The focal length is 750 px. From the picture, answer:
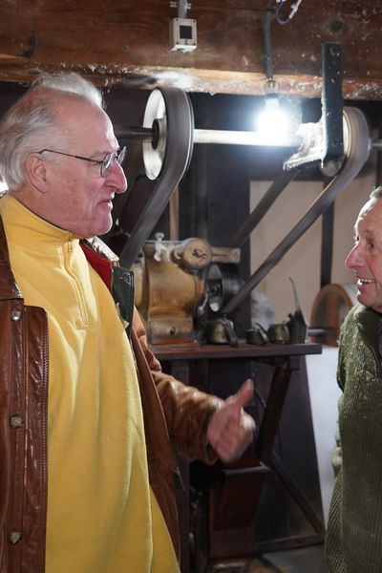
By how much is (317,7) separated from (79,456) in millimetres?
2006

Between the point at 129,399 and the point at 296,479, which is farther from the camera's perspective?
the point at 296,479

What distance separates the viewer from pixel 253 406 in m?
4.11

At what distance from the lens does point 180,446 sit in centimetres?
217

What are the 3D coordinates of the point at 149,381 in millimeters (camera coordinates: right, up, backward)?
(-115, -263, -2078)

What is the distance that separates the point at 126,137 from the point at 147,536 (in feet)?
4.82

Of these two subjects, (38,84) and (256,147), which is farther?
(256,147)

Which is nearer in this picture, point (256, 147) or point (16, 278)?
point (16, 278)

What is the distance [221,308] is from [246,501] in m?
0.98

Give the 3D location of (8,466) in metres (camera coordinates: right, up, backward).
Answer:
(-0.41, -0.40, -1.67)

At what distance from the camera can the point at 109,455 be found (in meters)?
1.87

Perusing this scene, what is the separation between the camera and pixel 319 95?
10.4ft

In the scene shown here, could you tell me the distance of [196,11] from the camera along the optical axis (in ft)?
9.12

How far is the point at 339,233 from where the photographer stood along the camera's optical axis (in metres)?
5.88

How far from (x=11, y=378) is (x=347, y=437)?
43.1 inches

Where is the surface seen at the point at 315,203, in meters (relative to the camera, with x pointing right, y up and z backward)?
(0.52, 0.34, -3.11)

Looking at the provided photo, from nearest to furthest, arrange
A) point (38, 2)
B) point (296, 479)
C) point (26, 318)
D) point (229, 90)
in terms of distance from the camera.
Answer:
1. point (26, 318)
2. point (38, 2)
3. point (229, 90)
4. point (296, 479)

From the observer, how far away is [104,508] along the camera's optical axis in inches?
72.5

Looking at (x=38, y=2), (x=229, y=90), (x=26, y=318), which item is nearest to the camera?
(x=26, y=318)

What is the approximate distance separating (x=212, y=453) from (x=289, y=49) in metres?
1.64

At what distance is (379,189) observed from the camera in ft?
7.53

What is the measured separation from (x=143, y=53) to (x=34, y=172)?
982 millimetres

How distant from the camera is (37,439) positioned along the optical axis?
1.69 m
